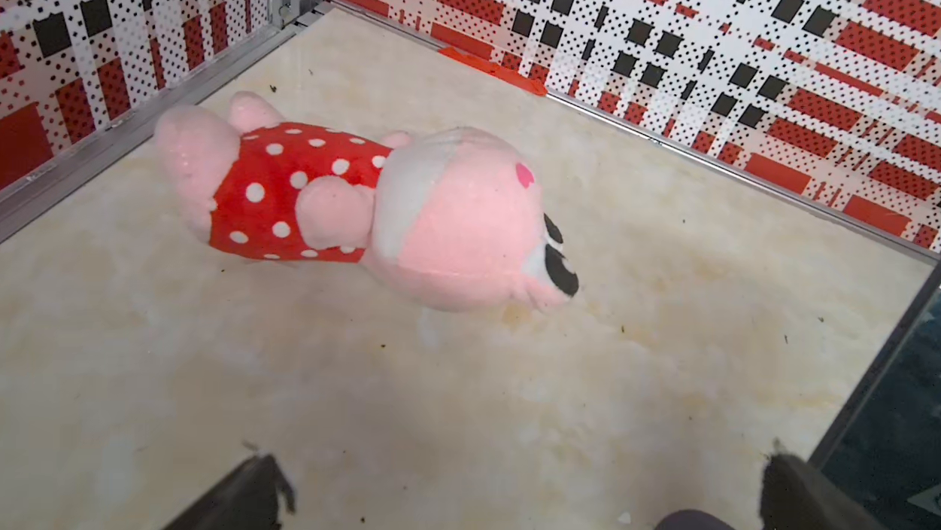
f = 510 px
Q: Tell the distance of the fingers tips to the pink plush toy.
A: 0.150 m
